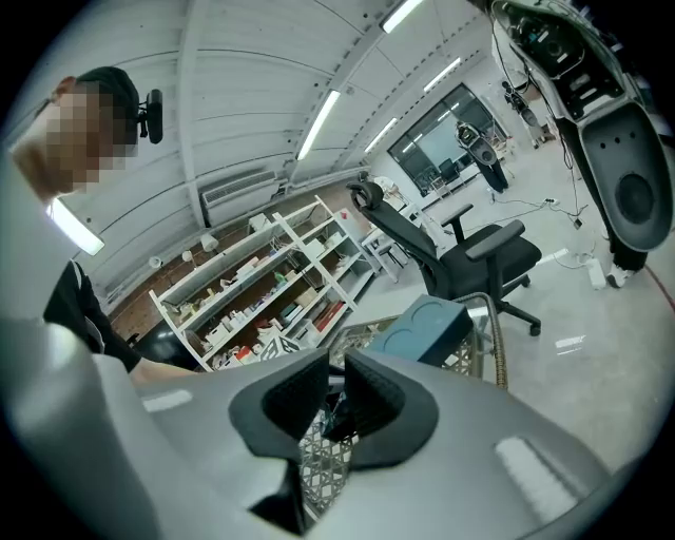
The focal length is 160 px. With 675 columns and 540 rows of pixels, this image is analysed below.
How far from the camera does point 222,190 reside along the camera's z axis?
177.5cm

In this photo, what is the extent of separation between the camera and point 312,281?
2.825 metres

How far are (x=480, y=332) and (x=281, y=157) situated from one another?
10.244 feet

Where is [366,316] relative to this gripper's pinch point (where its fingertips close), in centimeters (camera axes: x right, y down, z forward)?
(36.4, 58.7, 195.2)

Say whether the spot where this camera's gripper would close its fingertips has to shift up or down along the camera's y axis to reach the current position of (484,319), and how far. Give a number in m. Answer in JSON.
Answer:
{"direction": "down", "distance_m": 0.059}

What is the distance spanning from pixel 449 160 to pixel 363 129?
98.95 inches

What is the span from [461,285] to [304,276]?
246.4 centimetres

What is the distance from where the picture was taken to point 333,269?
10.424 feet

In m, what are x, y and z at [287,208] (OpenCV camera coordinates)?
(-1.102, -1.281, 3.145)

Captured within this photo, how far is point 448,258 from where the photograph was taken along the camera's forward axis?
88.2cm

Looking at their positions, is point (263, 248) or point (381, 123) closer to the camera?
point (263, 248)

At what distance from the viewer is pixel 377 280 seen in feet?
9.386

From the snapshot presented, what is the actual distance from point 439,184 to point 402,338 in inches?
204.94

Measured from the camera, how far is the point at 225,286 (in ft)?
5.777

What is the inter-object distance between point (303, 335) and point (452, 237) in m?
2.466

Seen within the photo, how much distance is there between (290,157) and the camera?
2488 millimetres

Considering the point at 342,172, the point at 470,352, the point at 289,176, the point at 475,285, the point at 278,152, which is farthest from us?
the point at 342,172

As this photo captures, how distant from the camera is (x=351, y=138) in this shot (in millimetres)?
3330

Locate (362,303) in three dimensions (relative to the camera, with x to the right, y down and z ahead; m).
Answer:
(0.362, 0.550, 2.506)

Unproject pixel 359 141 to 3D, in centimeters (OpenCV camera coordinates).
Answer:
(48.7, -320.0, 336.2)

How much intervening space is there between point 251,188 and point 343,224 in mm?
1715

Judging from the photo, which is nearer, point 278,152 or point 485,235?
point 485,235

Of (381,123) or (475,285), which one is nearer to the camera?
(475,285)

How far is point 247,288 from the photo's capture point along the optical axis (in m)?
2.232

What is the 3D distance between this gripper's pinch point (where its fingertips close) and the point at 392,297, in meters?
2.030

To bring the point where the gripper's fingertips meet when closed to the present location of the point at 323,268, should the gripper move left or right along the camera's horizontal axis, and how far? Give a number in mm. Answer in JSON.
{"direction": "left", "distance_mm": 243}

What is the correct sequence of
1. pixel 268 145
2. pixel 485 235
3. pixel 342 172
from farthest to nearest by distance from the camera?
pixel 342 172 > pixel 268 145 > pixel 485 235
